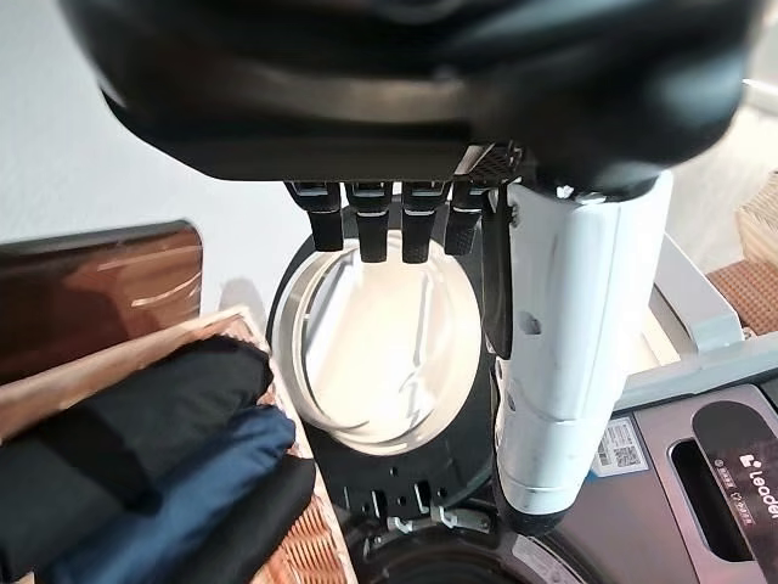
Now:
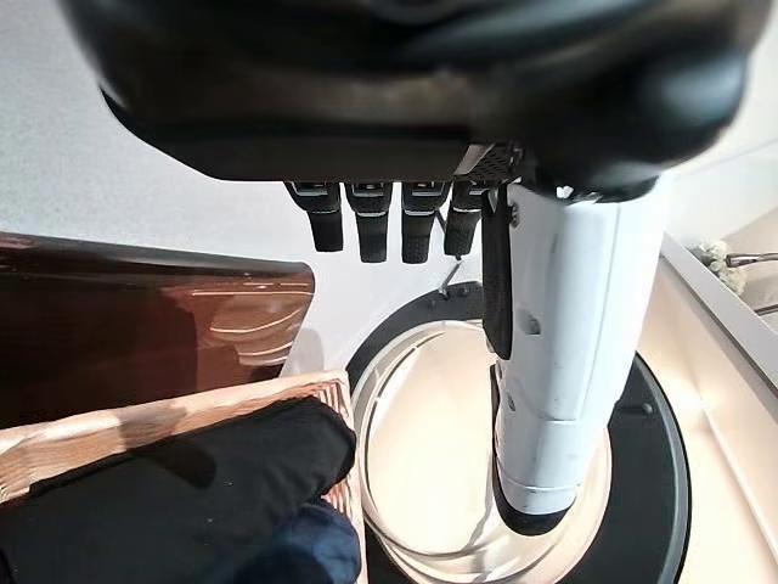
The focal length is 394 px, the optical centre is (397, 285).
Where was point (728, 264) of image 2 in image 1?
hidden
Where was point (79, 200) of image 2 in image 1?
out of view
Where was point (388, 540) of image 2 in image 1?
[323, 424]
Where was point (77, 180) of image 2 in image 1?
out of view
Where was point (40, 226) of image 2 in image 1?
out of view
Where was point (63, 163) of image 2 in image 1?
out of view
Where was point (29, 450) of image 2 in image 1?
out of view
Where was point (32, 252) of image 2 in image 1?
out of view
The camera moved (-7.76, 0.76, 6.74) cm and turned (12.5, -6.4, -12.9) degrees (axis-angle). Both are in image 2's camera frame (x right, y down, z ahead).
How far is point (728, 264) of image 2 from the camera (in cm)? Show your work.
Match in image 1: hidden, so can't triangulate
Depth ≈ 143.9 cm
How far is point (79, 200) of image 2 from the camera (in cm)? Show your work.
Match in image 1: out of view, so can't triangulate
Depth ≈ 62.3 cm
